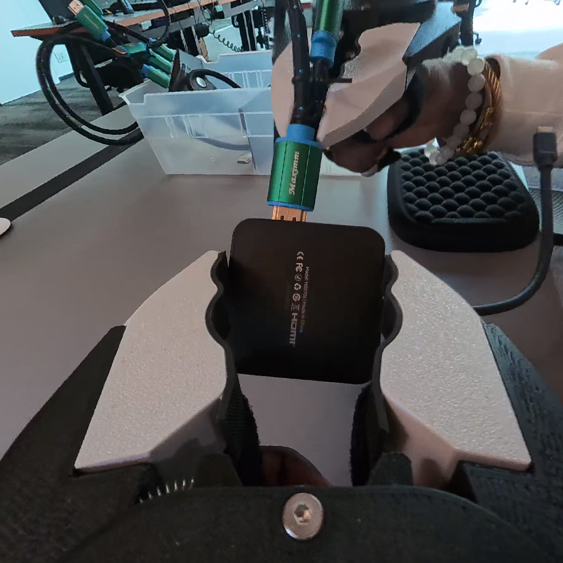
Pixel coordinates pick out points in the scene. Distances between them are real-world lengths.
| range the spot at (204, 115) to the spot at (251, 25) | 169.7 in. |
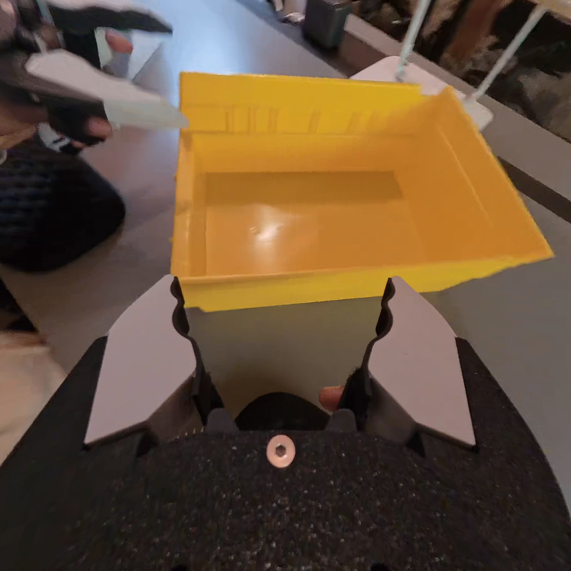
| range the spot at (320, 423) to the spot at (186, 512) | 7.2 in. |
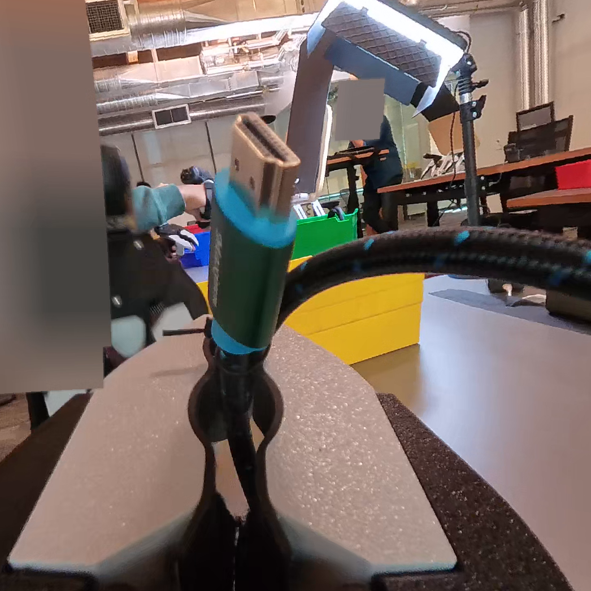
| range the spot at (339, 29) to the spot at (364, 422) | 37.1 in. |
